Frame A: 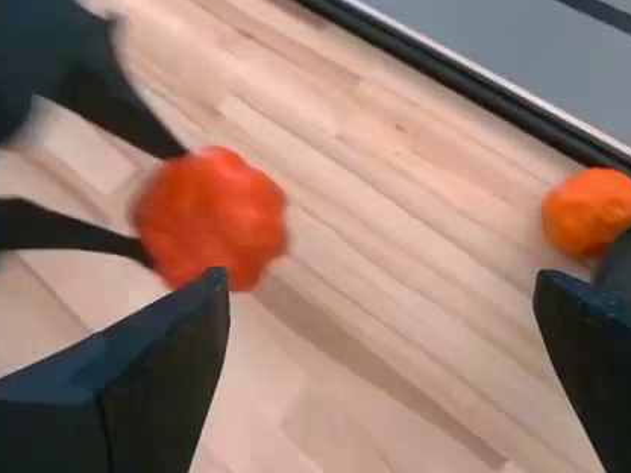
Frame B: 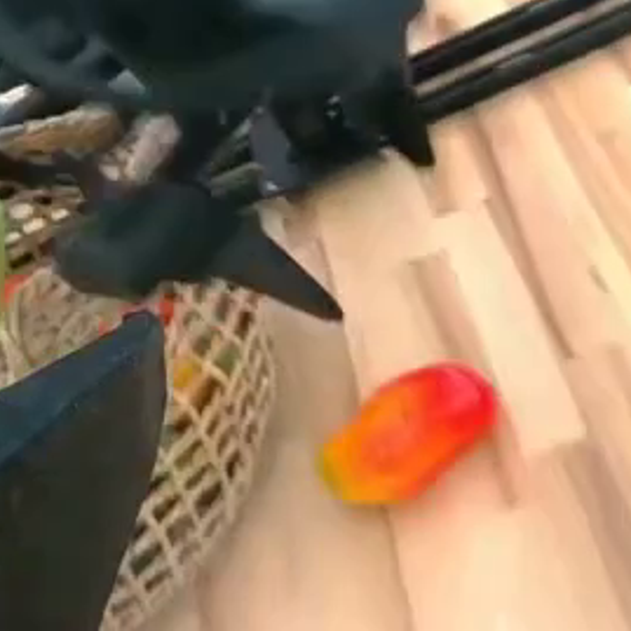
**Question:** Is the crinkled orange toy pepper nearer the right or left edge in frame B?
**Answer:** right

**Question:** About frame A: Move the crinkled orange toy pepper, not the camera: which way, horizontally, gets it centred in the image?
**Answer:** right

